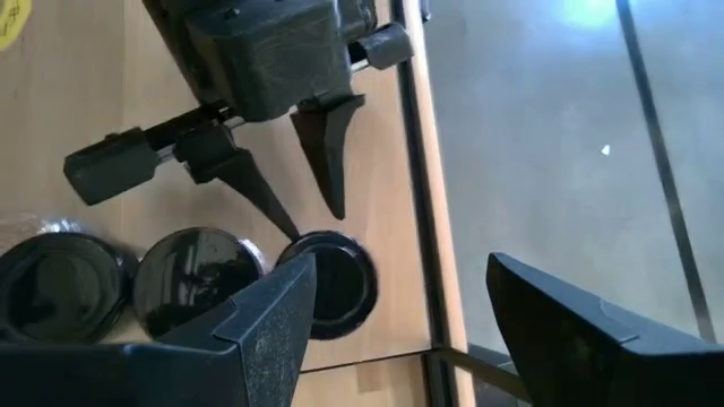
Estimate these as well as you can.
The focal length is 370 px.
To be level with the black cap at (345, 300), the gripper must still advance 30 millimeters.
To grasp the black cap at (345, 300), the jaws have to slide left.
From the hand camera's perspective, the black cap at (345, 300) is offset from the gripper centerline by 33 millimeters down.
